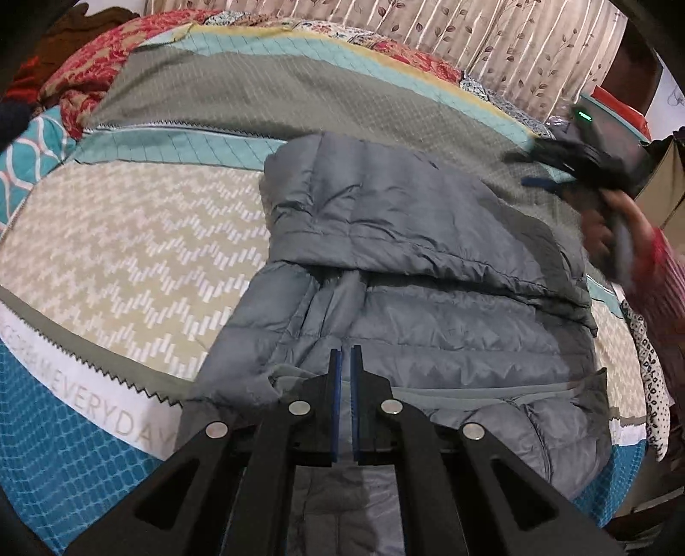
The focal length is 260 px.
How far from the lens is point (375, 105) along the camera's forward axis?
37.9 cm

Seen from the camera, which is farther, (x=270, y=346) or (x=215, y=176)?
(x=215, y=176)

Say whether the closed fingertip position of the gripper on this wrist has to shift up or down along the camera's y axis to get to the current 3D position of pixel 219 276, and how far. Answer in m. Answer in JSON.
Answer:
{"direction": "up", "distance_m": 0.047}

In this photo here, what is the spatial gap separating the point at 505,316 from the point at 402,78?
479 mm

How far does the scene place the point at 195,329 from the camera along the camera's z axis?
0.176m

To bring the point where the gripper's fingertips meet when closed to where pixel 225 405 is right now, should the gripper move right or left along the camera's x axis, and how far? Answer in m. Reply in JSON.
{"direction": "left", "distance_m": 0.068}

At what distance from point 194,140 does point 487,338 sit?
0.485m

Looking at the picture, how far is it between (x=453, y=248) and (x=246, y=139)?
0.342 metres

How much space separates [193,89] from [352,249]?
455 mm

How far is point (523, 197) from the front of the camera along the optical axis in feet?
1.523

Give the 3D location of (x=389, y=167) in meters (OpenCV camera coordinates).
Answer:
(0.050, -0.129, 0.253)

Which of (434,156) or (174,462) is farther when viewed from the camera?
(434,156)

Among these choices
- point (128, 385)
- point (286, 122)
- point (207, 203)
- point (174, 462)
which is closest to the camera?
point (174, 462)

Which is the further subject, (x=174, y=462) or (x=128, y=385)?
(x=128, y=385)

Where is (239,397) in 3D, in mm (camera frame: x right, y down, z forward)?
(-59, 62, 135)

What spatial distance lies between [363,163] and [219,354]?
219mm

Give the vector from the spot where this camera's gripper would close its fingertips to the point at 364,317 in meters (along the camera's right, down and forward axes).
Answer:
(0.017, -0.014, 0.067)

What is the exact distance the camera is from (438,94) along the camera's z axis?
397 mm

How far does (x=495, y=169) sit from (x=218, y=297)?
53.9cm

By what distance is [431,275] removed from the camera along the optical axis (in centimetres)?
21.7

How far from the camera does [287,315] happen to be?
0.578 ft

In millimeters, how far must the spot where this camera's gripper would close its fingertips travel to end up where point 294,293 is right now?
72

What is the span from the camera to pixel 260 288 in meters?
0.181

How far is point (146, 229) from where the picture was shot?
8.74 inches

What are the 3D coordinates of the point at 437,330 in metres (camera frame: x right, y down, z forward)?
(0.079, 0.034, 0.207)

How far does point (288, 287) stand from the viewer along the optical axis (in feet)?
0.609

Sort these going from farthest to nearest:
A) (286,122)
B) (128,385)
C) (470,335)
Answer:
(286,122), (470,335), (128,385)
